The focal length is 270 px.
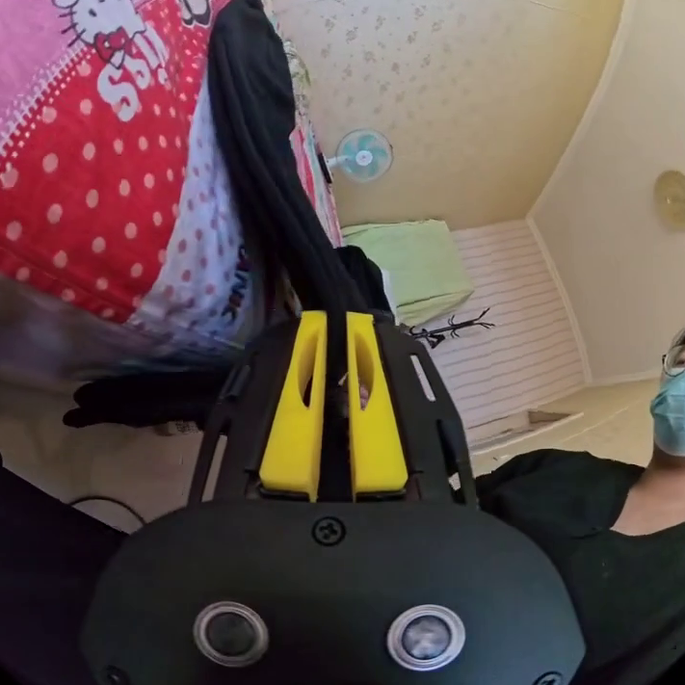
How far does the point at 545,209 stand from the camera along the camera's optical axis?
254.5cm

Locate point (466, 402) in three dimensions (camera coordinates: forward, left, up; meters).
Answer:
(2.722, -1.335, -0.658)

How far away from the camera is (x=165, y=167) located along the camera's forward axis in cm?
11.8

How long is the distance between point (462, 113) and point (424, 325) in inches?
80.41

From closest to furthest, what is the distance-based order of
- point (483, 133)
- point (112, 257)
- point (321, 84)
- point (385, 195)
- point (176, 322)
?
point (112, 257) → point (176, 322) → point (321, 84) → point (483, 133) → point (385, 195)

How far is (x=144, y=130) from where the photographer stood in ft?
0.315

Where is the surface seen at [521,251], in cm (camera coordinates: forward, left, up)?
(289.0, -229.6, 111.7)

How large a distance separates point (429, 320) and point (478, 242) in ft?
4.269

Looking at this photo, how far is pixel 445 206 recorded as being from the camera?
2.616 m

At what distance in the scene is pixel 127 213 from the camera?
10.4 cm

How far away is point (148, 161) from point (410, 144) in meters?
2.367

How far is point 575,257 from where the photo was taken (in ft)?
7.554

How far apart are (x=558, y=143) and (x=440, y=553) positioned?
339.7 centimetres

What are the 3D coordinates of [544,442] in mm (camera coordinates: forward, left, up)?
(1457, -1348, -696)

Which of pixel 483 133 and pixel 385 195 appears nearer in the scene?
pixel 483 133

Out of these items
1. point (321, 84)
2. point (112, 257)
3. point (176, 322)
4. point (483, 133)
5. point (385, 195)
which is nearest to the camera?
point (112, 257)

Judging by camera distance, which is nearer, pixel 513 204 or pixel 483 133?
pixel 483 133

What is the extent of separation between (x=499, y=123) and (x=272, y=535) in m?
2.767

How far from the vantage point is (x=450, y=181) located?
2.258m

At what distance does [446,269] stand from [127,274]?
288.2cm

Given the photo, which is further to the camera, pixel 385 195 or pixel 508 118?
pixel 385 195

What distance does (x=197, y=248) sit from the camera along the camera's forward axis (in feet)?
0.535

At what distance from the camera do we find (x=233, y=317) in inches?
8.91
